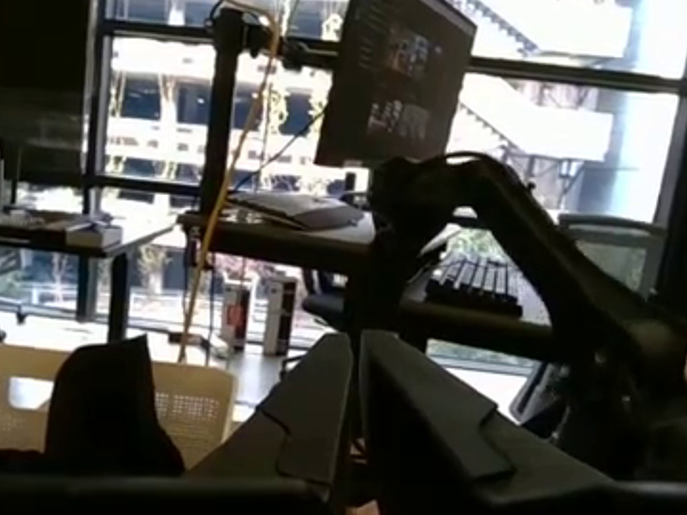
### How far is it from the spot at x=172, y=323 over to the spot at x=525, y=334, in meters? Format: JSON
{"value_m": 2.3}

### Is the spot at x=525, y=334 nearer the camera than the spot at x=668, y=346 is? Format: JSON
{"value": false}

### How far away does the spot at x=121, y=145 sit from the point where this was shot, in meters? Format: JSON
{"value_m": 2.9}

